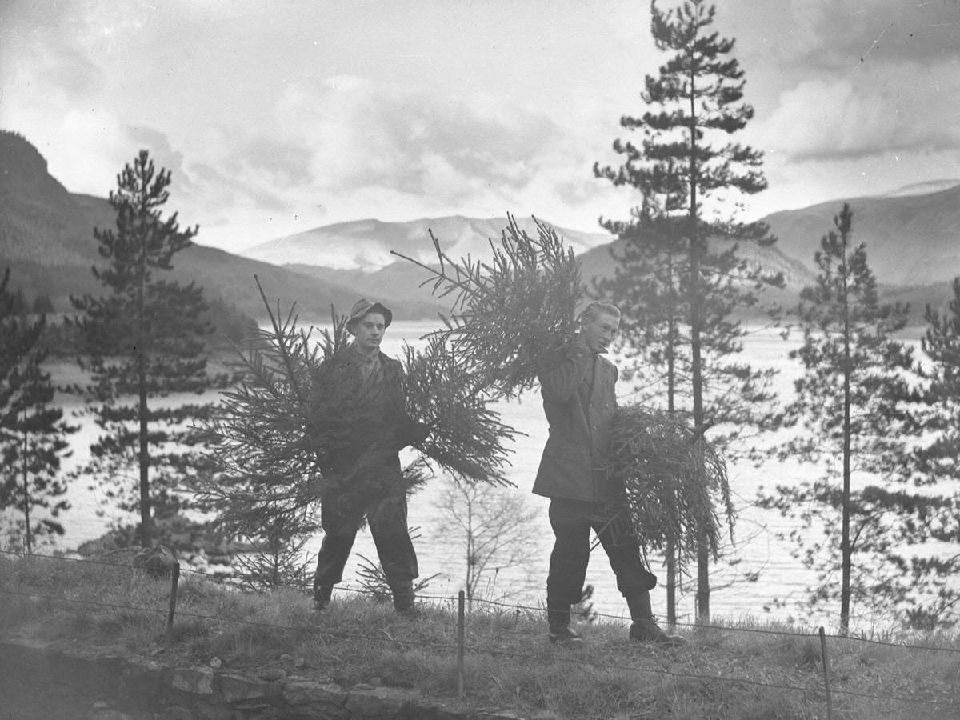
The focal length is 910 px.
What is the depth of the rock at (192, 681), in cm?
515.2
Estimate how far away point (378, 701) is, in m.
4.691
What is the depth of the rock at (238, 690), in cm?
503.1
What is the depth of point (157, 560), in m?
6.883
